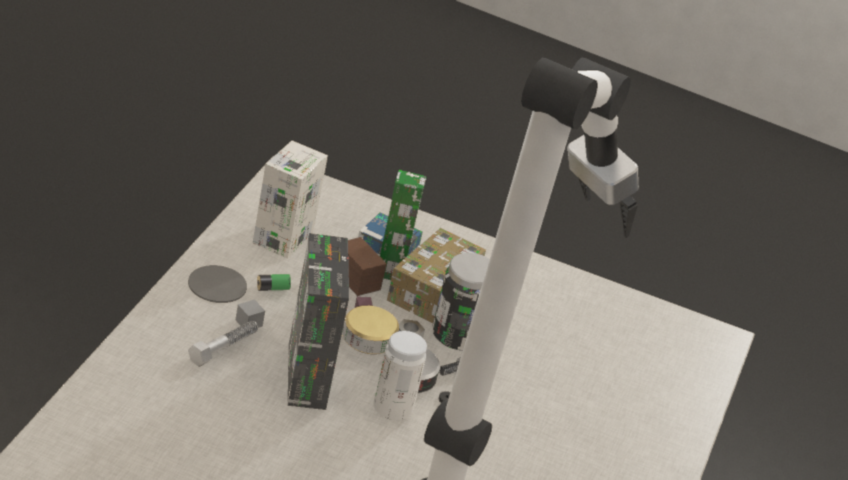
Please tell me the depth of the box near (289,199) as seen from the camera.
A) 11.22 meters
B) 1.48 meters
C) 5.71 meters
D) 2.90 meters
D)
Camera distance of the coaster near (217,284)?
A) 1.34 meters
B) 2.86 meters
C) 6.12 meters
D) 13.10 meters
B)
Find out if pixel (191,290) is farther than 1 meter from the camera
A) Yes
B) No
A)
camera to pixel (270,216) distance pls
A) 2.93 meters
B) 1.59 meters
A)
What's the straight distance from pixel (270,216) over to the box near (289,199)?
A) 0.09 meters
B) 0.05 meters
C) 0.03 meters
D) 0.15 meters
B)
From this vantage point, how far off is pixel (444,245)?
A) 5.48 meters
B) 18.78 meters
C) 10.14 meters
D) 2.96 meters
D)
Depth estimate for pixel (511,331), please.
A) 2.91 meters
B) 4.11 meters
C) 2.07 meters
A)
